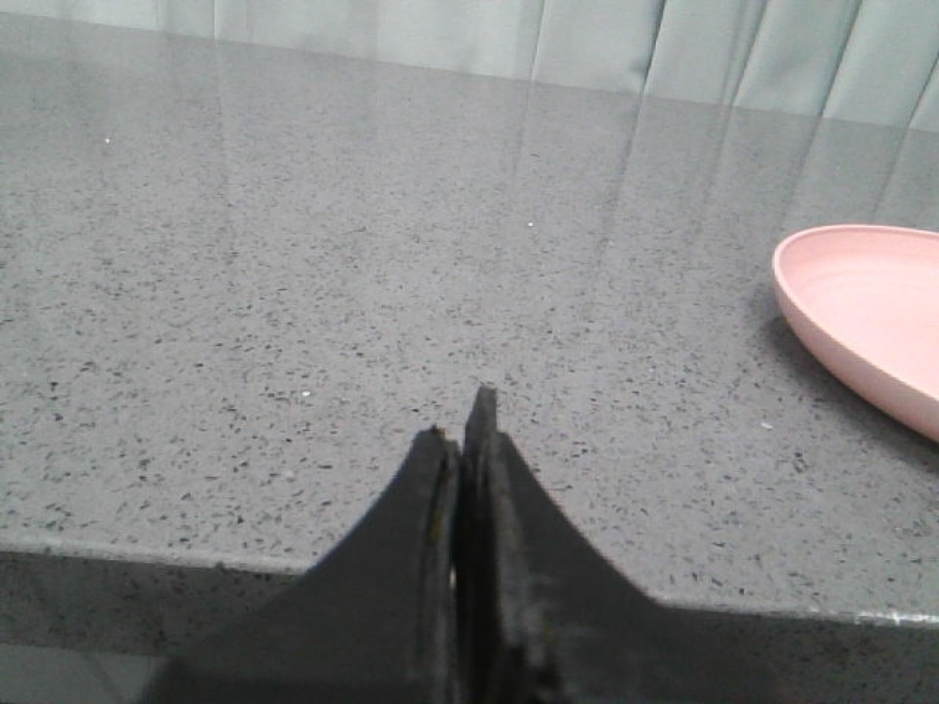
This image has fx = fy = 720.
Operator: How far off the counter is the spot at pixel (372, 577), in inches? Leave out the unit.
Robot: 3.4
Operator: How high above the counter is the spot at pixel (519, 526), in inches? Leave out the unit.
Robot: 3.3
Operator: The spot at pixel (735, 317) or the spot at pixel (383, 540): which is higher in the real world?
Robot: spot at pixel (383, 540)
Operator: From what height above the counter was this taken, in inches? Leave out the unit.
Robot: 5.7
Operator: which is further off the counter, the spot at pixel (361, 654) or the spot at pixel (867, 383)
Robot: spot at pixel (361, 654)
